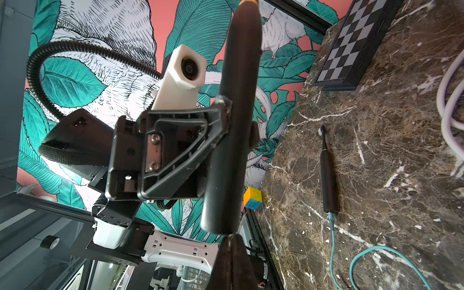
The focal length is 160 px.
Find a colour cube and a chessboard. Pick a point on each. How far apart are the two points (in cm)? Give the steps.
Colour cube: at (252, 198), depth ≈ 61.9 cm
Chessboard: at (349, 45), depth ≈ 39.8 cm
Difference in the image plane ≈ 46.3 cm
Depth difference = 61.9 - 39.8 = 22.1 cm
Distance = √(difference in the image plane² + depth difference²) = √(46.3² + 22.1²) = 51.3 cm
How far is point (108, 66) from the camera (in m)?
0.581
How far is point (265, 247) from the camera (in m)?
0.513
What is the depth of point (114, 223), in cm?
22.4
